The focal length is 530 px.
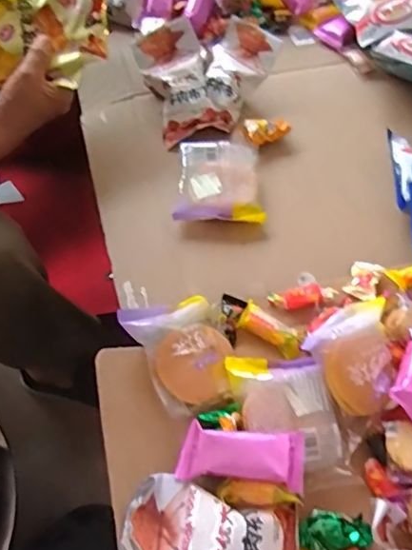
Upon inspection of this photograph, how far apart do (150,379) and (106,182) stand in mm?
266

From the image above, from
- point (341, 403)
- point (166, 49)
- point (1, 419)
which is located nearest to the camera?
point (341, 403)

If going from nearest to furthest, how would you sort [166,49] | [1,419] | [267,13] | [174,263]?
[174,263]
[166,49]
[267,13]
[1,419]

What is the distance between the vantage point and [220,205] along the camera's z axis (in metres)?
0.569

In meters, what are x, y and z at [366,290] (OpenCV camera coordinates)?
(0.159, 0.015, 0.523)

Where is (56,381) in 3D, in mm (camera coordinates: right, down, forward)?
(-252, 179, 910)

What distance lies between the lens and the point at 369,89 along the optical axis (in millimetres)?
689

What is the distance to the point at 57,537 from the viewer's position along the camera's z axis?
47.3cm

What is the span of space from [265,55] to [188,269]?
29.4 cm

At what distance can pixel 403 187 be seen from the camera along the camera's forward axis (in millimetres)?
581

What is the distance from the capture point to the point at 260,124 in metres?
0.624

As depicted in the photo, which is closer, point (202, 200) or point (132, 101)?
point (202, 200)

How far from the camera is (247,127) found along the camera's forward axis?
2.038 feet

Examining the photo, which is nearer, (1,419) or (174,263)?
(174,263)

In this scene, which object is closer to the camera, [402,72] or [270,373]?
[270,373]

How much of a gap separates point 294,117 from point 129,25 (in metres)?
0.282

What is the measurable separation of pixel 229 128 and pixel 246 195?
0.382 feet

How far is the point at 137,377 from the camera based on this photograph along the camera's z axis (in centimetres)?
46.0

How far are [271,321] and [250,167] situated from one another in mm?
192

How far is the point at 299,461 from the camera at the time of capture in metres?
0.417

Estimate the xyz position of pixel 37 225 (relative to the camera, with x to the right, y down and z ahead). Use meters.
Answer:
(-0.320, -0.095, 1.020)

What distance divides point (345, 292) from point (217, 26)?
0.440 metres

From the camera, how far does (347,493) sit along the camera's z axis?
43.3 centimetres
